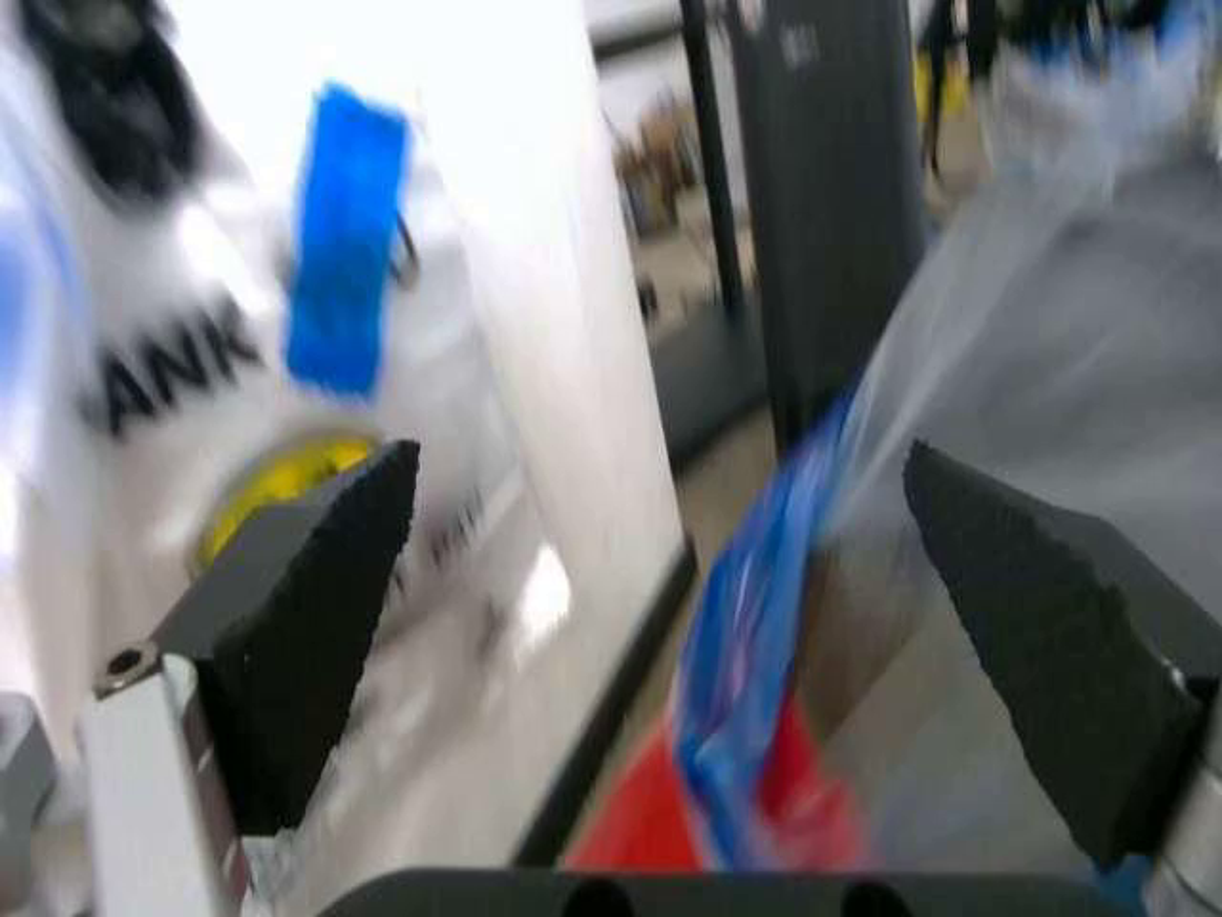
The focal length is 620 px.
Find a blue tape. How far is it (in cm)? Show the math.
Pixel: (363, 144)
Opposite edges: (298, 234), (389, 247)
Size in pixels = √((389 - 298)² + (247 - 234)²) = 92 px
True size ≈ 5.1 cm
Depth = focal length · true size / size in pixels = 620 · 5.1 / 92 = 34.4 cm
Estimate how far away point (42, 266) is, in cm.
25.3
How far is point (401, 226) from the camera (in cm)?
39.2
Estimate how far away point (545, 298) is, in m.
0.613
